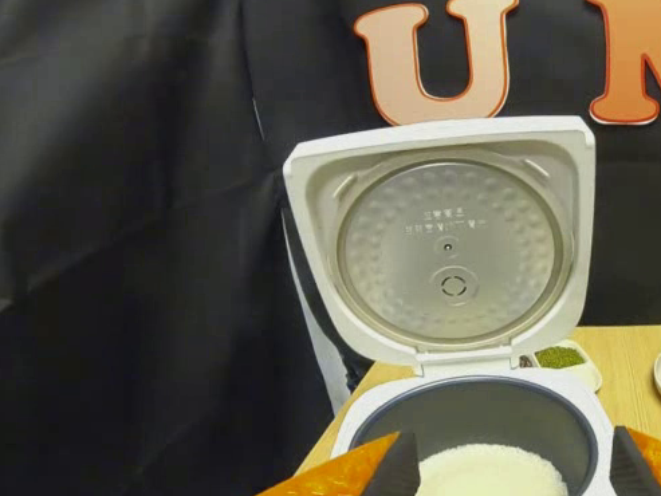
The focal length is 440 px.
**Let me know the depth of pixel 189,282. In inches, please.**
33.1 inches

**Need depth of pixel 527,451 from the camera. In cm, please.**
36.7 centimeters

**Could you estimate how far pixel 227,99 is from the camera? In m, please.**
0.943 meters

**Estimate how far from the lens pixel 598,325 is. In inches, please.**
26.3 inches

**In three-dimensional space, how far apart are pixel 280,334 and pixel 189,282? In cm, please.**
33.5 centimeters

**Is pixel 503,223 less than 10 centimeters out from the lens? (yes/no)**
no

